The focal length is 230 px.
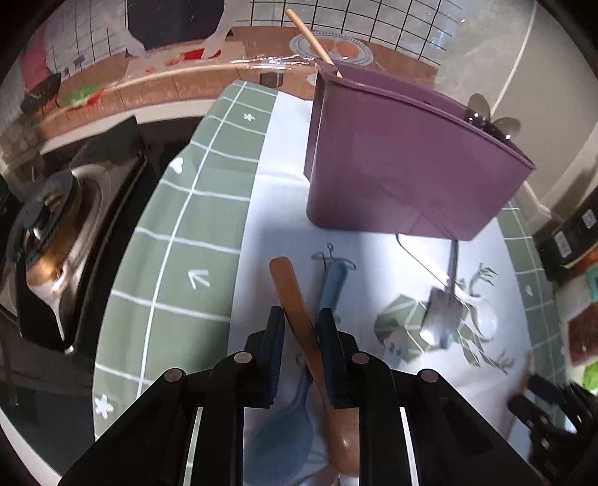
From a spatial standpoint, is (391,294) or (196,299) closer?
(196,299)

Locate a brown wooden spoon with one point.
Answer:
(295,299)

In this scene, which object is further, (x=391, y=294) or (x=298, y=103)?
(x=298, y=103)

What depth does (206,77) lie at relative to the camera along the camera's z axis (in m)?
0.24

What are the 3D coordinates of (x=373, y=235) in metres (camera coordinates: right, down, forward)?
(0.058, -0.014, 0.177)

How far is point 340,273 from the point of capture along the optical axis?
0.16m

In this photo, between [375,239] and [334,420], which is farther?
[375,239]

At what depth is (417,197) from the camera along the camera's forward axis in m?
0.14

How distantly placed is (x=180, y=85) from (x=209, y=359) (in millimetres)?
365

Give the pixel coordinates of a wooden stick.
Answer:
(310, 37)

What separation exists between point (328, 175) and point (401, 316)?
10.6cm

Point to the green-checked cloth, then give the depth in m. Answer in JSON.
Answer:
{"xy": [179, 232], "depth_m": 0.145}

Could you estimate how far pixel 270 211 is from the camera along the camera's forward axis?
0.17 m

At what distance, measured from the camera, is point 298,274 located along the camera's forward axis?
0.500ft

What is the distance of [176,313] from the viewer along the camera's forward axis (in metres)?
0.12

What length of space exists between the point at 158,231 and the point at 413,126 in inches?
6.72

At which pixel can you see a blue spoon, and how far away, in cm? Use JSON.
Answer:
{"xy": [335, 284], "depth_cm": 15.2}

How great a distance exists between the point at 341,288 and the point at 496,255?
0.20 metres

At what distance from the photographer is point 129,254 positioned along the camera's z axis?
0.400 feet

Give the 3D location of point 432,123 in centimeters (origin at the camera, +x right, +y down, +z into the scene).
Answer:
(7.0, -6.8, 9.2)

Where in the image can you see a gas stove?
(56,232)

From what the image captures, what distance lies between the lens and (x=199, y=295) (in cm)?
13.0

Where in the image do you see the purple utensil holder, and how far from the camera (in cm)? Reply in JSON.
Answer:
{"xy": [392, 157], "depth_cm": 11.3}
